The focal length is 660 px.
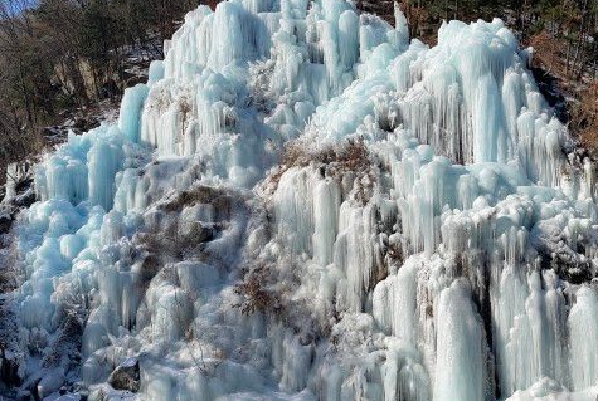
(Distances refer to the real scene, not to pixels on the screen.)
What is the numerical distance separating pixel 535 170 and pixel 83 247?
12.7 m

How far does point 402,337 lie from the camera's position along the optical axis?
14.9 metres

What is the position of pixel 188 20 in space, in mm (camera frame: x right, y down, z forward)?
(-3925, -6418, 23675)

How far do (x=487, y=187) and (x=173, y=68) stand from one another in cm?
1223

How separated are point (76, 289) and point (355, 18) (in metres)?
12.4

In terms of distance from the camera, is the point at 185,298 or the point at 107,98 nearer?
the point at 185,298

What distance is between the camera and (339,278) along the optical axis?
16.3m

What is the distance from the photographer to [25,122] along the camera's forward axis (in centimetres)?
3027

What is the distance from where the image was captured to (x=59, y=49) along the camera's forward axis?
30.5 metres

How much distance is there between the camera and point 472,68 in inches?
714

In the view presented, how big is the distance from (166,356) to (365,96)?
928 cm

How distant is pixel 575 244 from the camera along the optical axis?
15.3 meters

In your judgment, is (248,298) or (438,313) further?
(248,298)

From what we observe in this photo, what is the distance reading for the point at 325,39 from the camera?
22.3m

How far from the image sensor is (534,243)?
1513cm

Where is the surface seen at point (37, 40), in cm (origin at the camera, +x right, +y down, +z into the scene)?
(-1152, -707, 2985)

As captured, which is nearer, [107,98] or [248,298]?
[248,298]

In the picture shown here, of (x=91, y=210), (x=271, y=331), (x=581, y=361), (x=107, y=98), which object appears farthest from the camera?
(x=107, y=98)

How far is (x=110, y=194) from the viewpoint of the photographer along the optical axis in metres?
20.5

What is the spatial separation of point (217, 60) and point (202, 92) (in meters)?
2.73

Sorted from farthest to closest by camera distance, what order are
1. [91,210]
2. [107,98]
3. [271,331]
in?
[107,98] → [91,210] → [271,331]

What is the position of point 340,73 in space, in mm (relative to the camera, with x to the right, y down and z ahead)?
(1399, -4256, 21898)

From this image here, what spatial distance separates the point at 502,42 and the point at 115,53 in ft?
63.5
